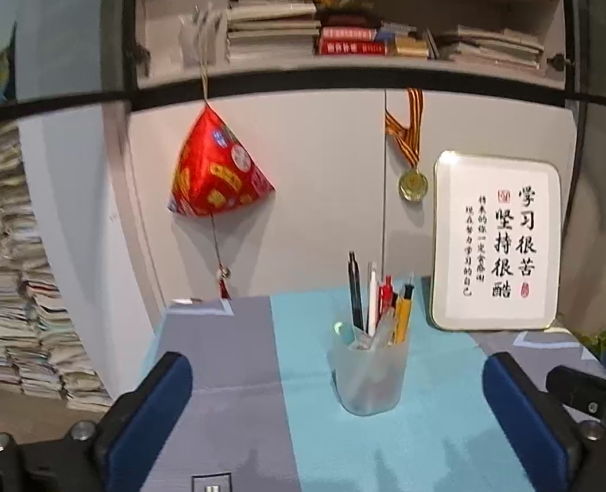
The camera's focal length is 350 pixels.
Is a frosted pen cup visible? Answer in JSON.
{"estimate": true}
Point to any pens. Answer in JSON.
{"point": [378, 301]}
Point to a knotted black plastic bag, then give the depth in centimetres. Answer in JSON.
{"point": null, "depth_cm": null}
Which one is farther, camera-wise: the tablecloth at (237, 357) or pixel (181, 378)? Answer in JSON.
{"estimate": "tablecloth at (237, 357)"}
